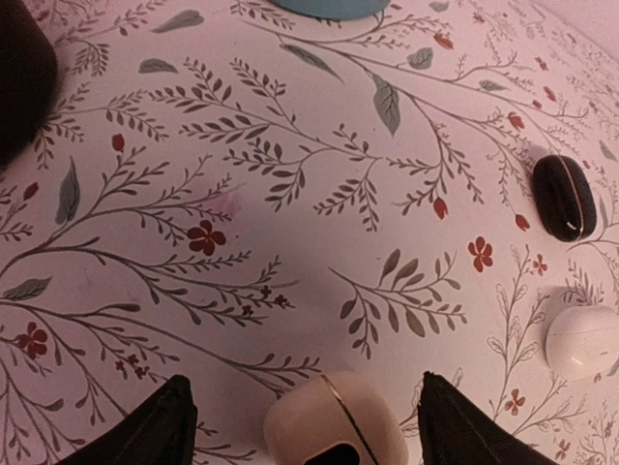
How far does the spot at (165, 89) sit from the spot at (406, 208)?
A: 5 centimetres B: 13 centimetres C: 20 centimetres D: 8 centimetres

B

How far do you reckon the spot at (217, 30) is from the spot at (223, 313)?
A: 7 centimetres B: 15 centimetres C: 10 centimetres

B

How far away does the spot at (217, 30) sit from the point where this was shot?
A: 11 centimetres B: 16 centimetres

B

